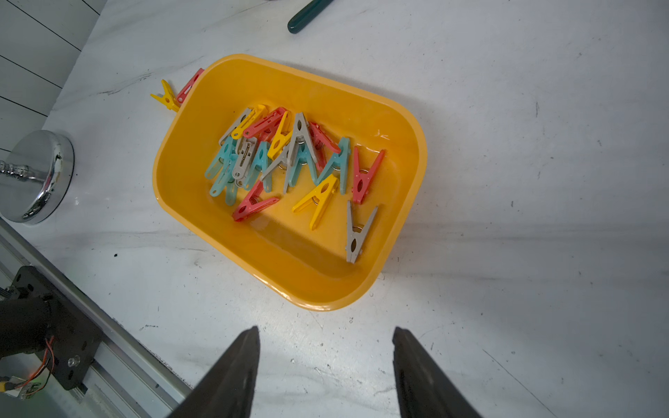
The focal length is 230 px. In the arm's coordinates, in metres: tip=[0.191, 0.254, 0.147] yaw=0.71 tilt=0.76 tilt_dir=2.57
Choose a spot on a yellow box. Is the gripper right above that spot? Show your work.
Yellow box: at (293, 257)
Spot straight below the gripper: (365, 304)
Error right in the picture ≈ -0.073 m
Error up in the picture ≈ 0.041 m
Picture right, in the arm's axes = (cos(yaw), sin(yaw)) = (cos(0.71), sin(0.71)) = (0.758, 0.652)
Picture up, in the arm's axes = (-sin(yaw), cos(yaw)) = (-0.652, 0.758)
Move = error right × picture right + error up × picture up = -0.073 × (0.758, 0.652) + 0.041 × (-0.652, 0.758) = (-0.082, -0.017) m
Target = tip + move = (0.191, 0.254) + (-0.082, -0.017) = (0.109, 0.237) m
Length of the move = √((-0.082)² + (-0.017)²) = 0.084 m
Lined up (within 0.02 m)? 0.084 ≥ 0.02, so no
